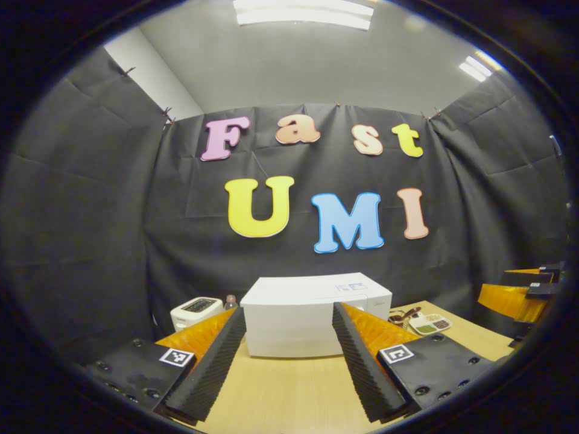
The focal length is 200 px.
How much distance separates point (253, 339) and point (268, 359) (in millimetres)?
128

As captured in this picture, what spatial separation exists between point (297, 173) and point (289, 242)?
0.405 m

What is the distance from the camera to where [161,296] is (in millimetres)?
813

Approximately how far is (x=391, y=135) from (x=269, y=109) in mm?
845

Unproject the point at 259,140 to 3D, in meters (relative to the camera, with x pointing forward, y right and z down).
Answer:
(1.039, -0.173, -0.513)

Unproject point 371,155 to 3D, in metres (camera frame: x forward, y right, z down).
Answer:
(1.031, 0.492, -0.423)

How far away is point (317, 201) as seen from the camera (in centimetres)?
95.5

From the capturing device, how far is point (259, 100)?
2184 millimetres

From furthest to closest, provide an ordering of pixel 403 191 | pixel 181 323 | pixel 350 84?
pixel 350 84 → pixel 403 191 → pixel 181 323

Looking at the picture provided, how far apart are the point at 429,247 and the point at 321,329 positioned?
0.847 metres

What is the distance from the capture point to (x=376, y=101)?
73.77 inches

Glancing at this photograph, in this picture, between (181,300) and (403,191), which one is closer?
(181,300)

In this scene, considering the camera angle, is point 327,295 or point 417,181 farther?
point 417,181

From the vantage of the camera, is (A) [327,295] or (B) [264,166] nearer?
(A) [327,295]

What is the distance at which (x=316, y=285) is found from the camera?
63.3 centimetres

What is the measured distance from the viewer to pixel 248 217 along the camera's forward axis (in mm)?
918

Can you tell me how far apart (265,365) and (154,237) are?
883 millimetres

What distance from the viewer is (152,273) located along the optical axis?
2.692ft

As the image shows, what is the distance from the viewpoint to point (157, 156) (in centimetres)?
97.5

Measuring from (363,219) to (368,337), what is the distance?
3.019ft

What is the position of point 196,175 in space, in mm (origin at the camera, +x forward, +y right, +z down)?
(979, -522, -272)

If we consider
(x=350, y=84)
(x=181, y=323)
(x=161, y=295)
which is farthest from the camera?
(x=350, y=84)

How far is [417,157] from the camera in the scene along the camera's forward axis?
103.9 centimetres
